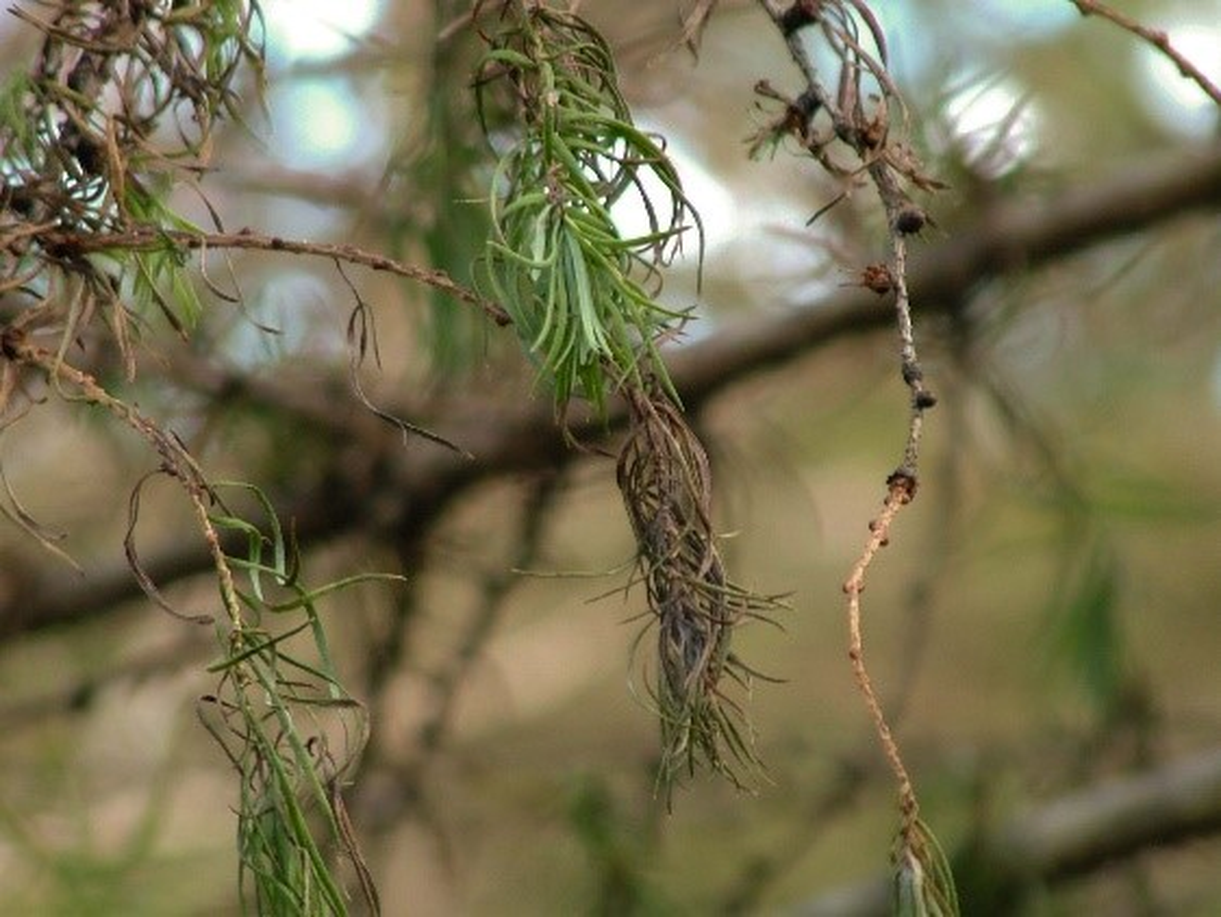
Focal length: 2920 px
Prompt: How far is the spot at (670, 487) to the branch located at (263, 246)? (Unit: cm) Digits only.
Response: 7.2

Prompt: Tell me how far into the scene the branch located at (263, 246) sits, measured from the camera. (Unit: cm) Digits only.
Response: 44.6

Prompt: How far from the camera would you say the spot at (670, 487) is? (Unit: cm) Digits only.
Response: 44.0

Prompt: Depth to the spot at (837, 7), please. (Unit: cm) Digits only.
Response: 45.8

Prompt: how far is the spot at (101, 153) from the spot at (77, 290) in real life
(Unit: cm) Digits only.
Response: 2.6

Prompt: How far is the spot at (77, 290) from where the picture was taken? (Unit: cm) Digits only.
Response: 46.2

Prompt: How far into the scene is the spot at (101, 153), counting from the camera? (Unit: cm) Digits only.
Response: 47.5

